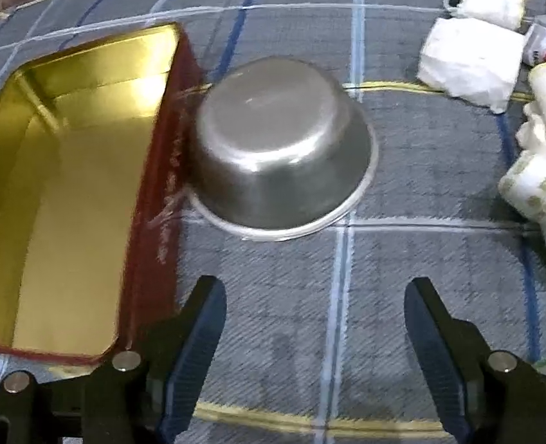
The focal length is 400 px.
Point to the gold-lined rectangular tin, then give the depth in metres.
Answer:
(160,197), 0.205 metres

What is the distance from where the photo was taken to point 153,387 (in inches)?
2.95

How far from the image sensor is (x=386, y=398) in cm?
16.9

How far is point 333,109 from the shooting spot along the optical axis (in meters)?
0.207

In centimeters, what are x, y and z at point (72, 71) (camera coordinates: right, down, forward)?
(-17.6, -12.2, 29.1)

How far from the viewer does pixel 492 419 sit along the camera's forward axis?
0.206 feet

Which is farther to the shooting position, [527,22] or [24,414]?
[527,22]

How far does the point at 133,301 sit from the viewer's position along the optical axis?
0.546 ft

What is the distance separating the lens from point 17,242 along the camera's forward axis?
24.7cm

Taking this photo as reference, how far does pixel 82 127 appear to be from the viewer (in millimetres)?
288

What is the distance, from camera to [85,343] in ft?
0.678

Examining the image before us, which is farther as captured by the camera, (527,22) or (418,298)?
(527,22)

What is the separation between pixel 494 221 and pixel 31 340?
0.290 meters

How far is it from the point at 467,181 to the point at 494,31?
129 mm

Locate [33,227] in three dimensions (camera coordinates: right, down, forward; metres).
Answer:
(-0.175, 0.009, 0.251)

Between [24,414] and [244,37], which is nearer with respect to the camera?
[24,414]

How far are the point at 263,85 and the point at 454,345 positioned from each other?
18.1 centimetres

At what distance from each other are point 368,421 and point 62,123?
31.0 centimetres
